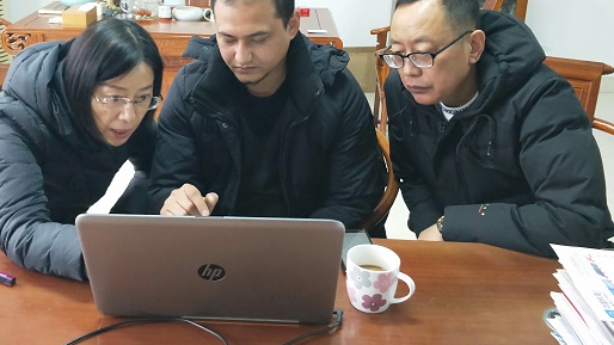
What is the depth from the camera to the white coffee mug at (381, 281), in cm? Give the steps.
Edges: (345, 283), (415, 283)
True size parallel to the image plane ≈ 11.1 cm
Apparent size = 415 − 345 = 70 px
Focal length ≈ 600 px
Depth = focal length × true size ÷ apparent size = 600 × 11.1 ÷ 70 = 95.1 cm
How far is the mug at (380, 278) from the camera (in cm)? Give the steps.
Edges: (345, 284), (415, 284)
True size parallel to the image plane ≈ 11.0 cm
Apparent size = 415 − 345 = 70 px
Depth = focal length × true size ÷ apparent size = 600 × 11.0 ÷ 70 = 94.3 cm
